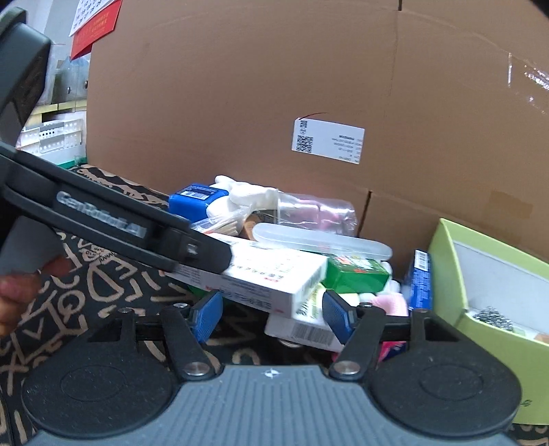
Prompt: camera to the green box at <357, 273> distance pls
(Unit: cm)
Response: 19.6 cm

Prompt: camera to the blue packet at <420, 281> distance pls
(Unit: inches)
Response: 7.1 in

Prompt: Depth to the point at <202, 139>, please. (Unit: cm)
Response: 34.6 cm

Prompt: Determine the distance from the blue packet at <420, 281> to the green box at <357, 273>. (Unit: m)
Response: 0.055 m

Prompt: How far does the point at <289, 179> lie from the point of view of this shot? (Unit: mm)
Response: 309 mm

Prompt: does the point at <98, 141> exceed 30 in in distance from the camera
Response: nope

